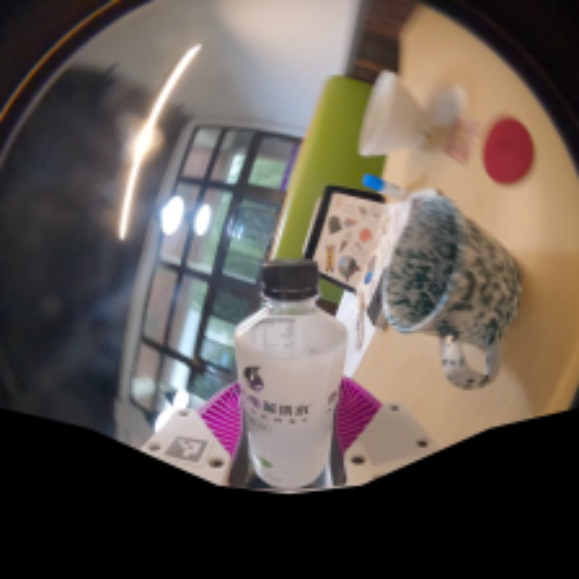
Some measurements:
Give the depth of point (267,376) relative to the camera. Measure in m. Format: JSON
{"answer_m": 0.085}

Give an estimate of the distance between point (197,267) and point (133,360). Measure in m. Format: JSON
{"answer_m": 2.043}

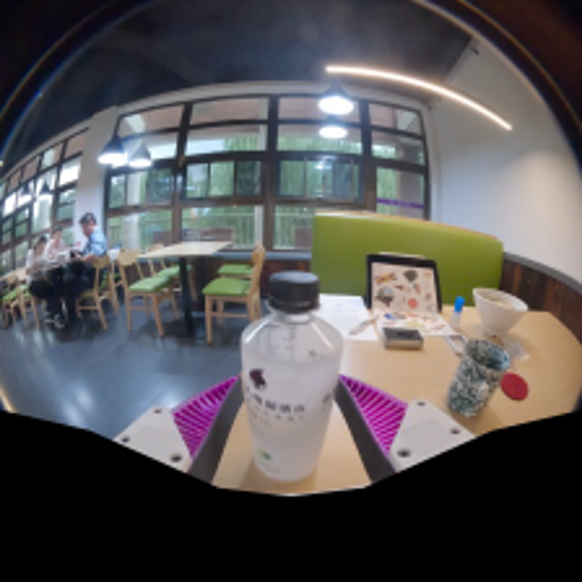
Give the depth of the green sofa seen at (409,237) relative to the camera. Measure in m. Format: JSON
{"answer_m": 1.117}

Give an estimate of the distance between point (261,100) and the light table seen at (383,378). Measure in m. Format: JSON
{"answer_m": 3.648}

